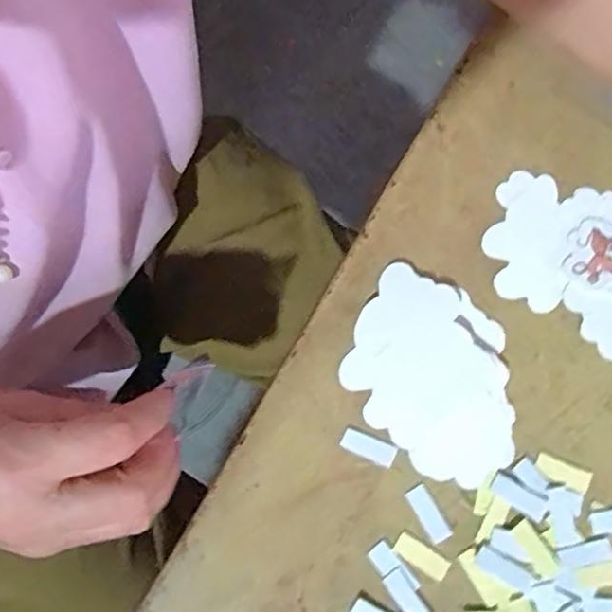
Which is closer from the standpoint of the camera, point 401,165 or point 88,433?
point 88,433

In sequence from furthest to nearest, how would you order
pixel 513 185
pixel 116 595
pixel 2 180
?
1. pixel 116 595
2. pixel 513 185
3. pixel 2 180

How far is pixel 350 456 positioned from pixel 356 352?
0.05m

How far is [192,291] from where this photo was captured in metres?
0.46

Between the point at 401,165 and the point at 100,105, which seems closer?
the point at 100,105

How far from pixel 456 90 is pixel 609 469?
225mm

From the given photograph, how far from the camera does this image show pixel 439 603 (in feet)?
0.94

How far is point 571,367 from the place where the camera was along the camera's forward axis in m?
0.32

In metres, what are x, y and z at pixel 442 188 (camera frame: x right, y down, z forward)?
(0.077, -0.067, 0.334)

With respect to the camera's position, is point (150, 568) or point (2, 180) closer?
point (2, 180)

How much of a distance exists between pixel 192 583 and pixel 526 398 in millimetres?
194

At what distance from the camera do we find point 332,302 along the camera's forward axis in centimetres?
32.2

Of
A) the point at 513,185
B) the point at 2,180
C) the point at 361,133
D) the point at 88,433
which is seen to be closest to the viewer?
the point at 88,433

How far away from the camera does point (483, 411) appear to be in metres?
0.30

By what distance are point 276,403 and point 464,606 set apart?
13.6 cm

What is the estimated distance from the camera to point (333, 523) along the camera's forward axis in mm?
296

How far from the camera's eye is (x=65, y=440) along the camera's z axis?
9.65 inches

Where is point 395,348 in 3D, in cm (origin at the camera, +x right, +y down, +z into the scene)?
(4.7, 2.2, 31.2)

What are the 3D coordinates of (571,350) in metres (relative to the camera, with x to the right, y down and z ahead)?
(0.143, 0.024, 0.316)

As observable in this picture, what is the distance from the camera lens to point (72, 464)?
9.72 inches

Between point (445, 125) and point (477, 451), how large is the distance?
0.602ft

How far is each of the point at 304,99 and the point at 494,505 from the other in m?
1.02

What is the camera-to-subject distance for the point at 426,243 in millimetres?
328
